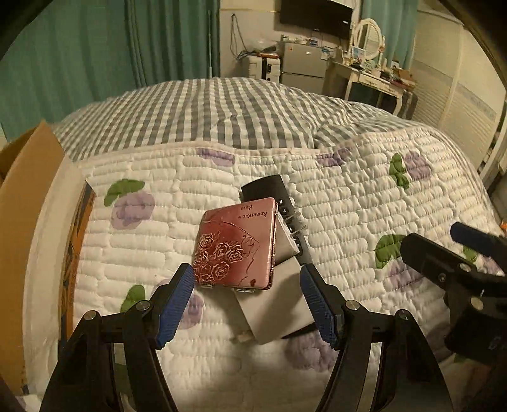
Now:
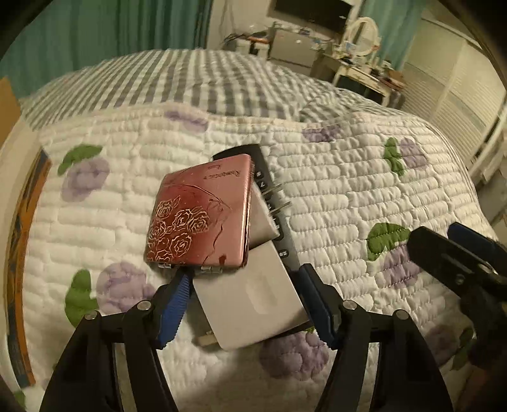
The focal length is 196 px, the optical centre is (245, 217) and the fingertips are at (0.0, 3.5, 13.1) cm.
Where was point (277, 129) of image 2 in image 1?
[294, 158]
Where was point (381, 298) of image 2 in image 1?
[389, 300]
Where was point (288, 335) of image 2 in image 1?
[307, 333]
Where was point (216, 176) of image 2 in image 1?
[248, 216]
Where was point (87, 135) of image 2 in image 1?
[128, 170]
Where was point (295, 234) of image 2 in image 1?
[312, 250]
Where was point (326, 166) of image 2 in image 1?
[338, 188]
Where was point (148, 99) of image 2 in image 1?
[179, 136]
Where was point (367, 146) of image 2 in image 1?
[374, 165]
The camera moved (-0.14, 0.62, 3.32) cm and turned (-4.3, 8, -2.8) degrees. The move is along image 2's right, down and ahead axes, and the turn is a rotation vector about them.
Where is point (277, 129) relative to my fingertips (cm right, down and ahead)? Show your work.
In image 1: (294, 158)
Lens distortion: too large to triangulate
Depth by eye ≈ 17.9 cm
Right of the camera ≈ 3.2 cm
Down from the camera ≈ -8.7 cm
Offset = (right, down, depth) - fingertips = (3.2, -8.7, 17.9) - (0.0, 3.5, 13.1) = (3.2, -12.2, 4.8) cm
Between the fingers? no
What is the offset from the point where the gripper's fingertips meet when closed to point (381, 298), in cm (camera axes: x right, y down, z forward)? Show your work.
In image 1: (389, 300)
Lens distortion: too large to triangulate
Depth by eye ≈ 11.6 cm
Right of the camera ≈ 10.8 cm
Down from the camera ≈ 6.4 cm
Offset = (right, down, depth) - fingertips = (10.8, 6.4, 11.6) - (0.0, 3.5, 13.1) = (10.8, 2.9, -1.5) cm
Between the fingers? no
